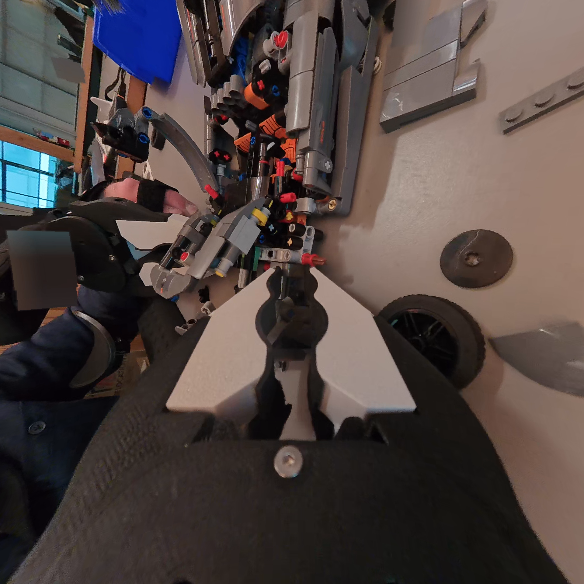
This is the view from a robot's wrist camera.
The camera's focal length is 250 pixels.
Input: Estimate the extra distance from the camera to the surface at <189, 208> compared with the surface at <566, 323>. No need to be exact.
Output: The surface at <189, 208> is 15 cm farther back.
Input: How far from the camera would you say the surface at <305, 481> is? No need to be exact.
Output: Around 5 cm.
Input: Can you estimate how far the surface at <566, 323> is from the surface at <82, 449>? No need to be exact.
Output: The distance is about 43 cm.
